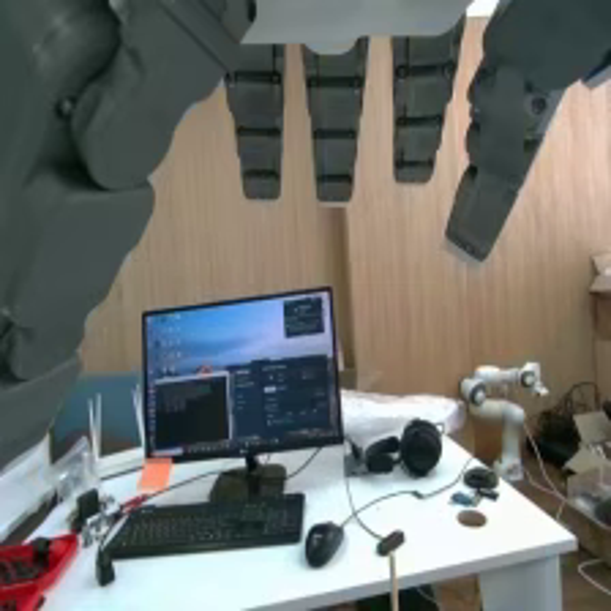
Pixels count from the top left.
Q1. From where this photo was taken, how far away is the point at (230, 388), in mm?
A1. Maybe 1023 millimeters.

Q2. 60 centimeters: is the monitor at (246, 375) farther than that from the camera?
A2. yep

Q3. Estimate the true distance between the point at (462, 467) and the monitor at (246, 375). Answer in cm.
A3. Approximately 60.9 centimeters.

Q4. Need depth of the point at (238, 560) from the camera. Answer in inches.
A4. About 29.6 inches.

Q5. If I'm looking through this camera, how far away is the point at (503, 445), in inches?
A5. Estimated at 99.0 inches.

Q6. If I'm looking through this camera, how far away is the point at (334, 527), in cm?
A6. It's about 75.9 centimeters away.

